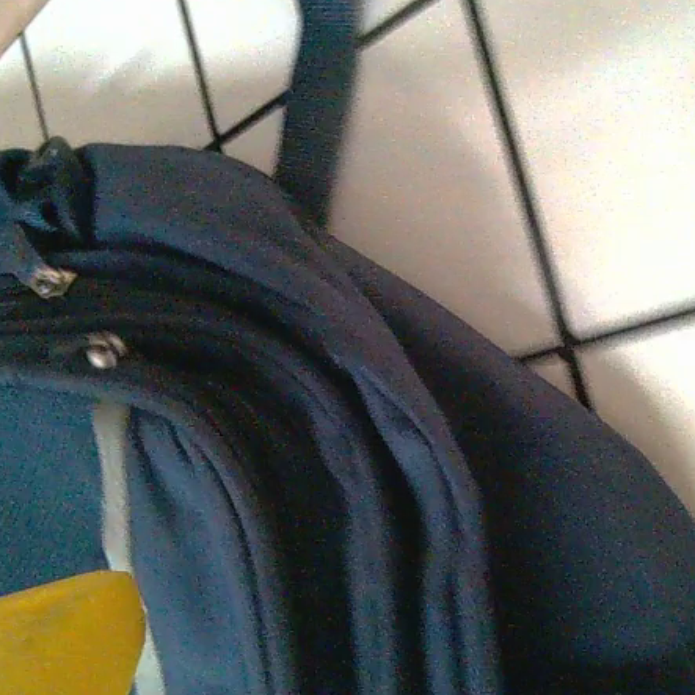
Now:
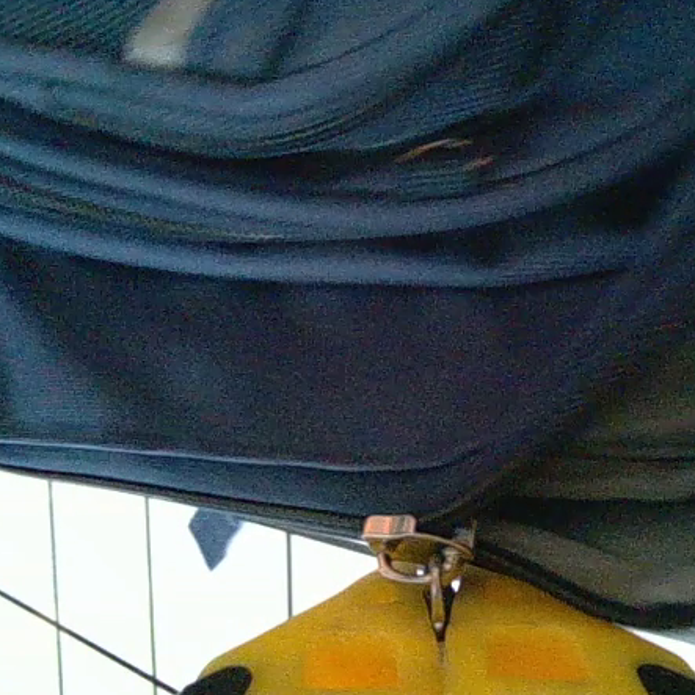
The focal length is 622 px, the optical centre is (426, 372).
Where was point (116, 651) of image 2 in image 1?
out of view
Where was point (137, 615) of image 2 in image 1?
out of view
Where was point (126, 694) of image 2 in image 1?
out of view
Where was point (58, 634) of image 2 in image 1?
out of view
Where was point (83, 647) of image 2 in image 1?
out of view
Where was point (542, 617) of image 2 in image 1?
on the gripper
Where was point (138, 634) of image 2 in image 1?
out of view
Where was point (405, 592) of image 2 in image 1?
on the gripper
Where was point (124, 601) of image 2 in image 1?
out of view
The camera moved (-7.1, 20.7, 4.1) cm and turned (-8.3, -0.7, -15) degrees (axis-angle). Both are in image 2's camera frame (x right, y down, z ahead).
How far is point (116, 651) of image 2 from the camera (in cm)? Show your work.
Match in image 1: out of view, so can't triangulate
Depth by eye ≈ 33.2 cm
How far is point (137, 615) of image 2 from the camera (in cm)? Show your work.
Match in image 1: out of view, so can't triangulate
Depth by eye ≈ 31.7 cm
